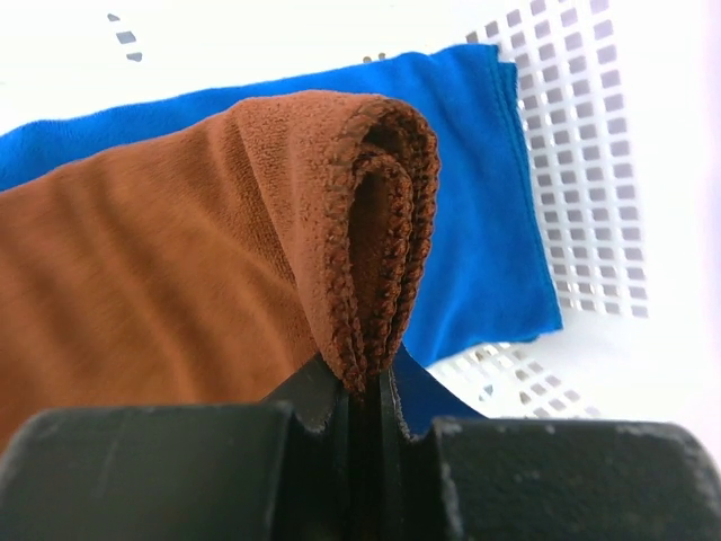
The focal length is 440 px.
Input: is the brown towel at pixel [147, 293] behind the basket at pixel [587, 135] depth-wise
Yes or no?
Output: No
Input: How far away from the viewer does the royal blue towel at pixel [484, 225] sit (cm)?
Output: Roughly 25.2 centimetres from the viewpoint.
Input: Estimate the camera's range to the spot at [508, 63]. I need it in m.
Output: 0.231 metres, roughly.
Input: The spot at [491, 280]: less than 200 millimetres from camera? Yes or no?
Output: No
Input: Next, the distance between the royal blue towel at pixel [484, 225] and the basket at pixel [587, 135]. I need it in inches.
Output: Close to 2.7 inches.
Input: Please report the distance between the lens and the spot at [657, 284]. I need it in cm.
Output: I'd estimate 21.5 centimetres.
